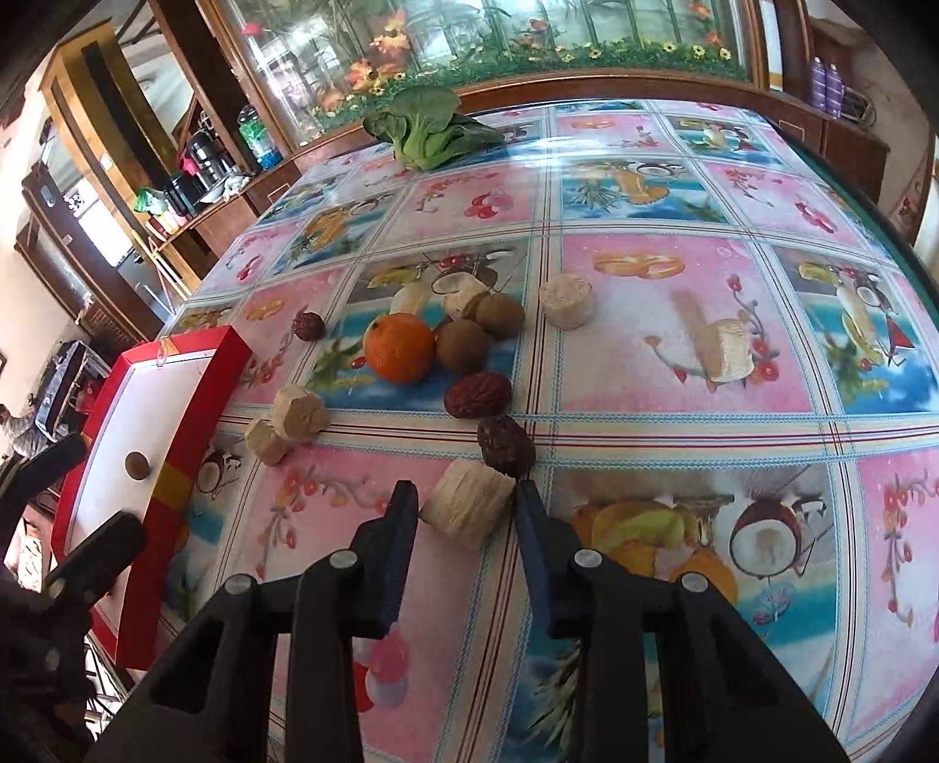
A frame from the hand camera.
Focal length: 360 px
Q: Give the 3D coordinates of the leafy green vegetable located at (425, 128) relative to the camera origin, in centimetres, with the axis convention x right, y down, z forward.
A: (-4.2, -28.4, 30.5)
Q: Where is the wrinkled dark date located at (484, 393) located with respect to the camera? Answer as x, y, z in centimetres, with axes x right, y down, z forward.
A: (0.7, -0.1, 14.1)
